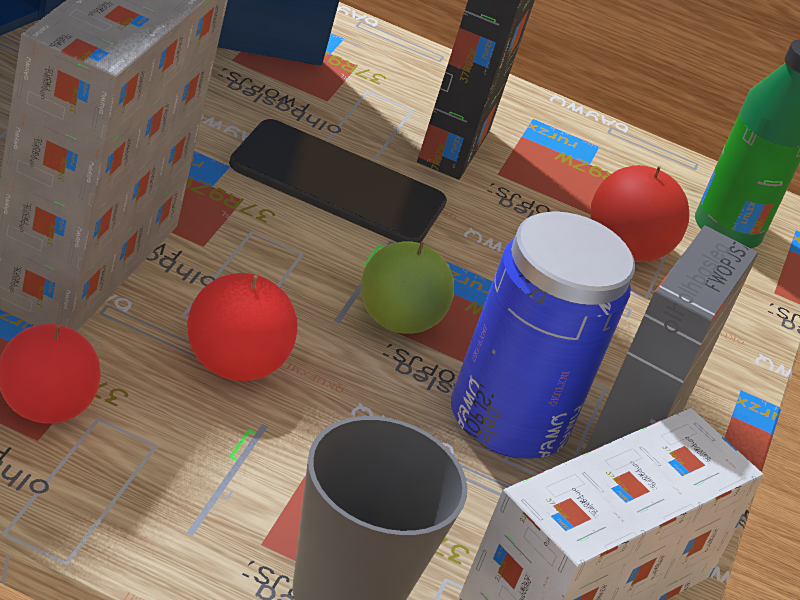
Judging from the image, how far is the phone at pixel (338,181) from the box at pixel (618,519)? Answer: 0.44 meters
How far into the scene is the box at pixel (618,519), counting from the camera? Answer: 1.04 meters
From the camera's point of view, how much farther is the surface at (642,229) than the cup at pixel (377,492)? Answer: 0.30 meters
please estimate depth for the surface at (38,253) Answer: 1.14 meters
